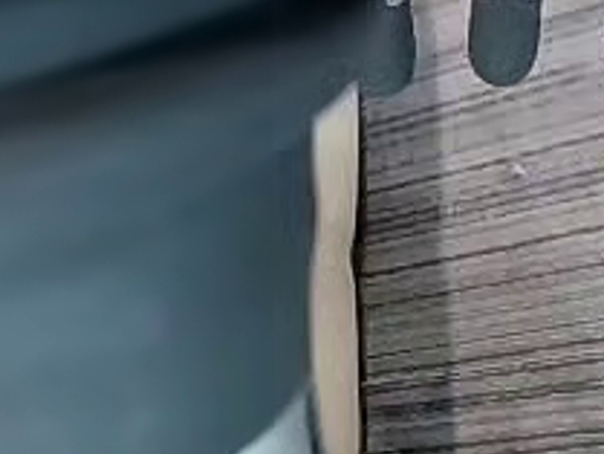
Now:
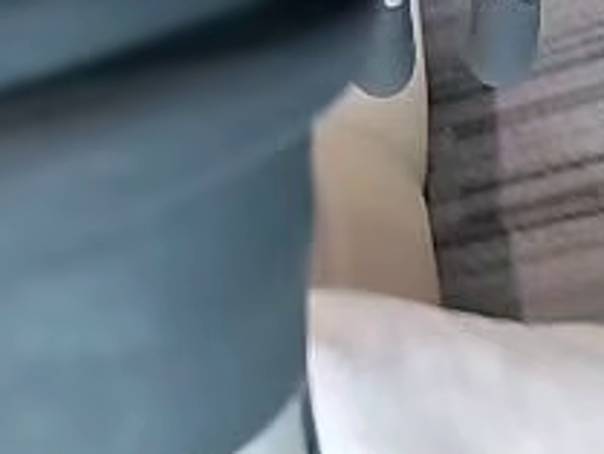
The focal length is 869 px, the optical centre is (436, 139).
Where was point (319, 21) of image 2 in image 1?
on the gripper
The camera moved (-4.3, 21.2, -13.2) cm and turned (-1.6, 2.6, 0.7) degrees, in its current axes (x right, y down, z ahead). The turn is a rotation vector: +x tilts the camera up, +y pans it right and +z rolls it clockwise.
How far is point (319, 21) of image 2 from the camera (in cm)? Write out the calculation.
Match in image 1: it moves with the camera, so can't triangulate
Depth by eye: about 6.7 cm
